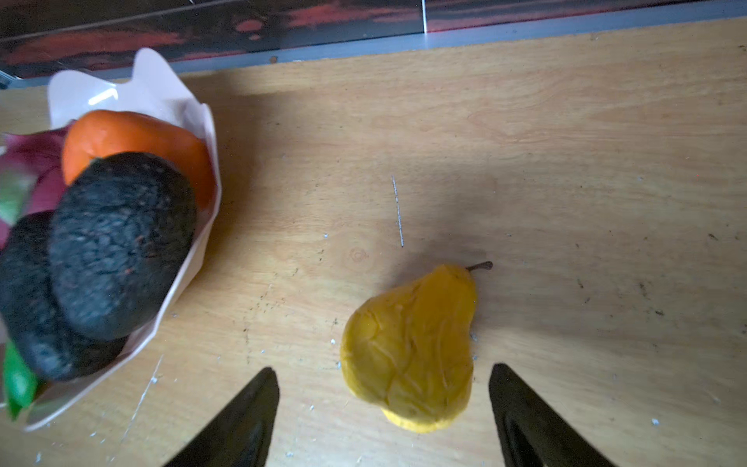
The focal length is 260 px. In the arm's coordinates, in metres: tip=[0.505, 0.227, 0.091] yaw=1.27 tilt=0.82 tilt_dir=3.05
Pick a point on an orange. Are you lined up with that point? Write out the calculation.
Orange: pixel (105, 133)
Where the gripper would land if lowered straight down: (385, 374)
Gap right in the image ≈ -0.150 m
Gap up in the image ≈ 0.111 m
Image right, in the arm's axes = (cos(yaw), sin(yaw)) = (cos(1.27), sin(1.27)) = (0.296, 0.955)
Image up, in the arm's axes = (-sin(yaw), cos(yaw)) = (-0.955, 0.296)
Move = gap right × image right + gap up × image up = -0.150 × (0.296, 0.955) + 0.111 × (-0.955, 0.296) = (-0.150, -0.110) m
New position = tip + move = (0.505, 0.227) + (-0.150, -0.110) = (0.355, 0.117) m
Length of the move = √((-0.150)² + (-0.110)²) = 0.186 m
Lined up (within 0.02 m)? 0.186 ≥ 0.02, so no
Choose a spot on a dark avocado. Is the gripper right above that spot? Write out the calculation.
Dark avocado: pixel (125, 215)
Where the gripper would land if lowered straight down: (385, 374)
Gap right in the image ≈ -0.112 m
Gap up in the image ≈ 0.062 m
Image right, in the arm's axes = (cos(yaw), sin(yaw)) = (cos(1.27), sin(1.27)) = (0.296, 0.955)
Image up, in the arm's axes = (-sin(yaw), cos(yaw)) = (-0.955, 0.296)
Move = gap right × image right + gap up × image up = -0.112 × (0.296, 0.955) + 0.062 × (-0.955, 0.296) = (-0.092, -0.089) m
New position = tip + move = (0.505, 0.227) + (-0.092, -0.089) = (0.413, 0.138) m
Length of the move = √((-0.092)² + (-0.089)²) = 0.128 m
Lined up (within 0.02 m)? 0.128 ≥ 0.02, so no
